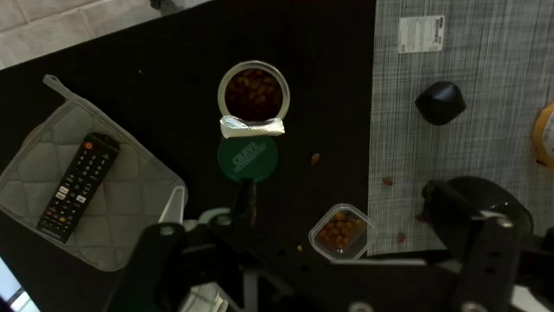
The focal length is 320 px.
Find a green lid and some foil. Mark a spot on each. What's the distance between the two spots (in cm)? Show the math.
Green lid: pixel (247, 154), depth ≈ 46.4 cm
Foil: pixel (237, 127), depth ≈ 36.8 cm
Gap across the image ≈ 3.1 cm
Depth gap = 46.4 - 36.8 = 9.6 cm
Distance = √(gap across the image² + depth gap²) = √(3.1² + 9.6²) = 10.1 cm
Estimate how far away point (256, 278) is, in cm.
9.5
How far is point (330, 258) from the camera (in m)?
0.503
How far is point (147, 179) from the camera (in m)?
0.452
